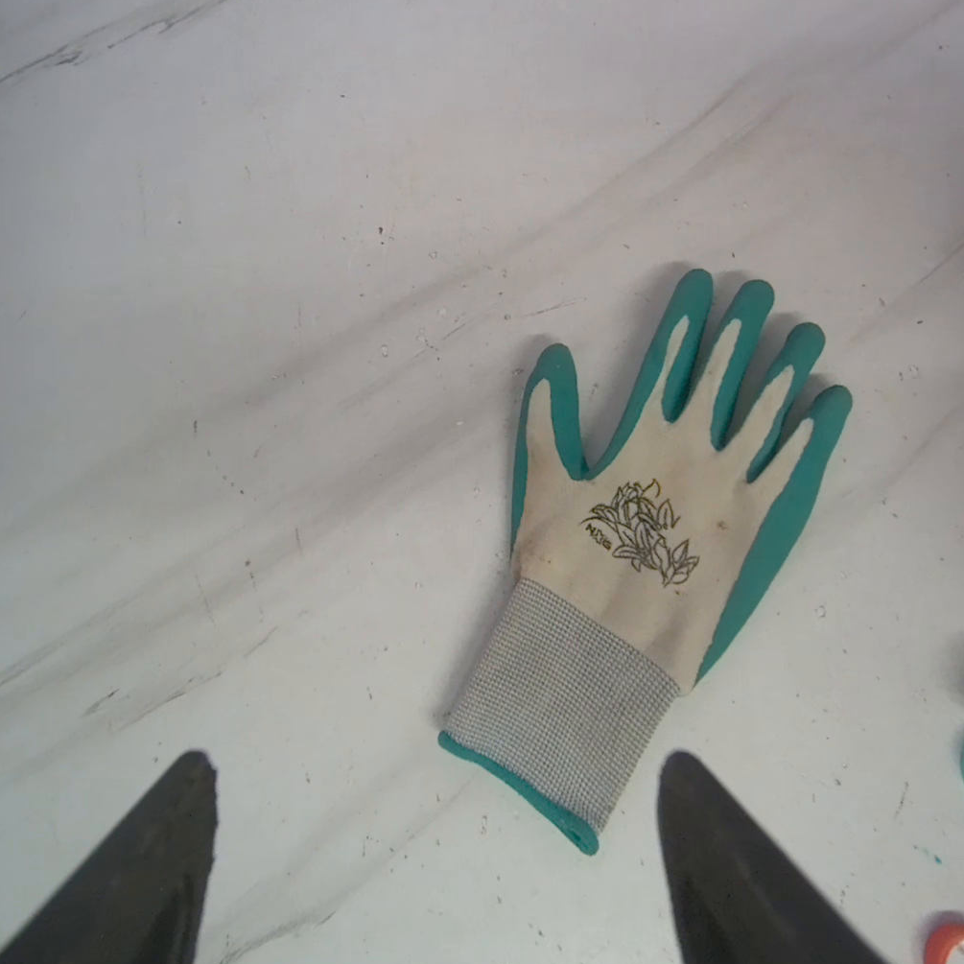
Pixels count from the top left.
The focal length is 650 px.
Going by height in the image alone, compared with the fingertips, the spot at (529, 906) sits lower.
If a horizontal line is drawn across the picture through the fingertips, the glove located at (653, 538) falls above it.
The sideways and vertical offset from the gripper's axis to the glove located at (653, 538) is 0.087 m to the right and 0.073 m down.
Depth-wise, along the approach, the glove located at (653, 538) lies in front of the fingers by 0.157 m.
